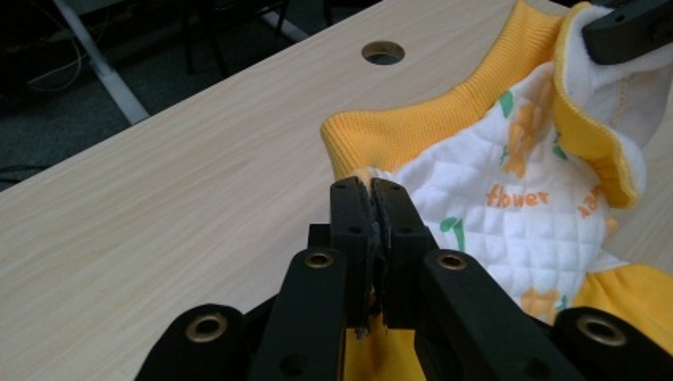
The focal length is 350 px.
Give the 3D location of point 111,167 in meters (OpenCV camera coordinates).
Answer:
(-0.201, -0.021, 0.305)

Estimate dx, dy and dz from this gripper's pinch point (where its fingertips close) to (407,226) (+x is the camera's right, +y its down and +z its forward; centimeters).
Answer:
(0.7, 0.1, -3.4)

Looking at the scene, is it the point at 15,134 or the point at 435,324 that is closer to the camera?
the point at 435,324

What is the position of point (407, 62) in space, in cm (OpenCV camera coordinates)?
(7.9, -14.4, 38.8)

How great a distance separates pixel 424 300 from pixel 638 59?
0.151 meters

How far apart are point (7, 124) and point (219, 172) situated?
1.519 metres

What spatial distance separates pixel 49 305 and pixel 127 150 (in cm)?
14.3

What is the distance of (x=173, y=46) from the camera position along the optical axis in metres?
1.561

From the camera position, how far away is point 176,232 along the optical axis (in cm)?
26.5

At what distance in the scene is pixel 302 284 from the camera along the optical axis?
64 mm

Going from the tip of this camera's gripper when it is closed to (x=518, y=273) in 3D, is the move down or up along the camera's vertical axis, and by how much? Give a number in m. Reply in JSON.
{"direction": "down", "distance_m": 0.021}

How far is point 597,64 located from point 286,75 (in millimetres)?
299

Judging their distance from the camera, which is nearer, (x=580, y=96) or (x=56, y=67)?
(x=580, y=96)

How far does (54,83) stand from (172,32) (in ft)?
1.767

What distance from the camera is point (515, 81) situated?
13.2 centimetres

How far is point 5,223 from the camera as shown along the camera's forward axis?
273 mm

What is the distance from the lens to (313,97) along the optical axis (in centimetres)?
35.5

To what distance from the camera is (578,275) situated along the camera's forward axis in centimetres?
12.8

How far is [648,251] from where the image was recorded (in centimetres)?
24.9

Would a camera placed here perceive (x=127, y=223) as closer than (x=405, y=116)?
No

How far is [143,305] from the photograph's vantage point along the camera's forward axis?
0.232 m

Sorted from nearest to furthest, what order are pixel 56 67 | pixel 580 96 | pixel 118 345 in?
pixel 580 96 → pixel 118 345 → pixel 56 67

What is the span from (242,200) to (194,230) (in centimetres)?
4.3

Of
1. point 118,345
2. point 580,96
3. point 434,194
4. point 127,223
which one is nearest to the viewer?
point 434,194

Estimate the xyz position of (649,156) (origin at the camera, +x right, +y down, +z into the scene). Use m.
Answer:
(0.277, -0.030, 0.302)

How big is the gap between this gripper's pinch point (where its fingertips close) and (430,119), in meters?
0.039

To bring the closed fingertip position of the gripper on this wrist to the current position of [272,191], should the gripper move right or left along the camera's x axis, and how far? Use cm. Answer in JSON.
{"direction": "left", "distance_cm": 6.3}
